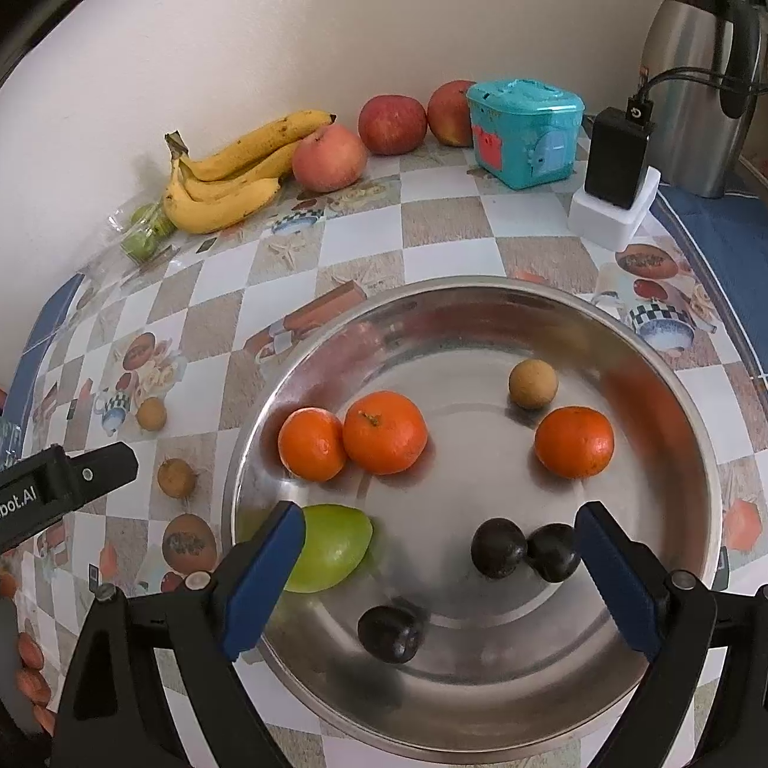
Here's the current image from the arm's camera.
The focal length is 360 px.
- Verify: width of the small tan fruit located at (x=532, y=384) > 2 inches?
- No.
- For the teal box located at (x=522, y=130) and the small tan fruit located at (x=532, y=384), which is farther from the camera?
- The farther one is the teal box.
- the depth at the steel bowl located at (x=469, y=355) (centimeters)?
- Roughly 20 centimeters from the viewpoint.
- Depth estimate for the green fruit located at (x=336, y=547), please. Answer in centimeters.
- That's 14 centimeters.
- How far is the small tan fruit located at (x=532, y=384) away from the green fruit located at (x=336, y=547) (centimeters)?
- roughly 12 centimeters
